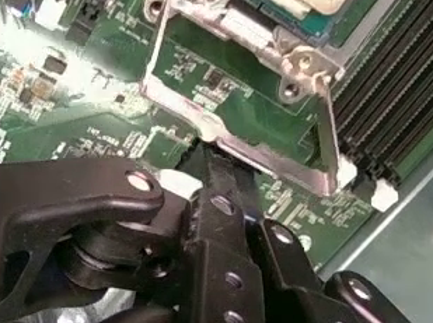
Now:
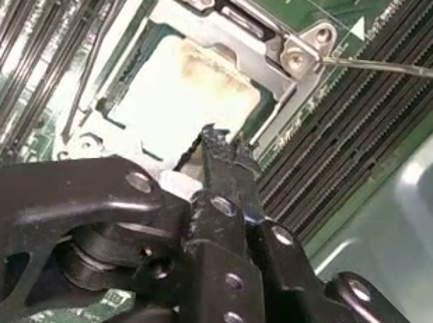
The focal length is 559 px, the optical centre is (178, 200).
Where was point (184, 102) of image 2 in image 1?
out of view
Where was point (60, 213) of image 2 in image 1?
on the gripper
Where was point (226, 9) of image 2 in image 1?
out of view
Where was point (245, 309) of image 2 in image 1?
on the gripper
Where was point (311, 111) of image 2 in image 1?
out of view
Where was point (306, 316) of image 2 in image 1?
on the gripper
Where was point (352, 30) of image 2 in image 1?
out of view
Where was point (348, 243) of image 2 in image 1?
out of view
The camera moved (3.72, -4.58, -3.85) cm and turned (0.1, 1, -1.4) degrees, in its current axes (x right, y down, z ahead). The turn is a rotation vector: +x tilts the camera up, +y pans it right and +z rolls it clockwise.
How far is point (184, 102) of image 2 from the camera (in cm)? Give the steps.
Same point in image 1: out of view, so can't triangulate
Depth by eye: about 20.4 cm
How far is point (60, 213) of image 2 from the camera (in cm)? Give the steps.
Same point in image 1: it moves with the camera, so can't triangulate
Depth by eye: about 9.4 cm
